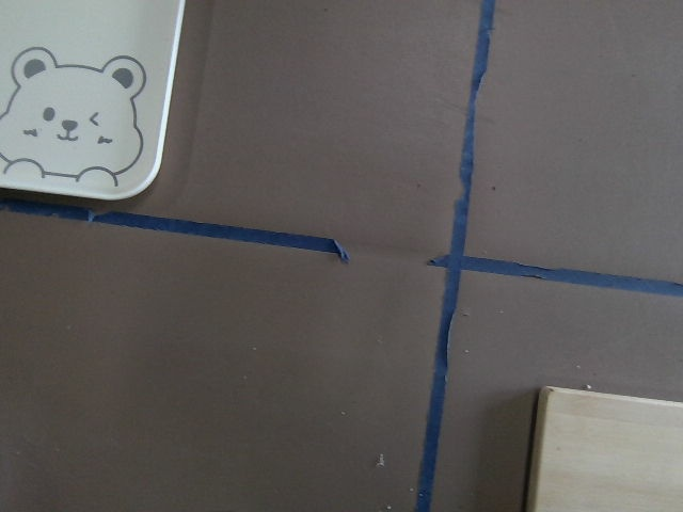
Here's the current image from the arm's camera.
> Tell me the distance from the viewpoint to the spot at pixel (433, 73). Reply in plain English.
It's 37.4 cm away.
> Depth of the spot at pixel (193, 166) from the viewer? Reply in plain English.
Roughly 36.8 cm.
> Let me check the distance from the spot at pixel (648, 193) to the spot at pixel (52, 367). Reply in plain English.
It comes to 45.6 cm.
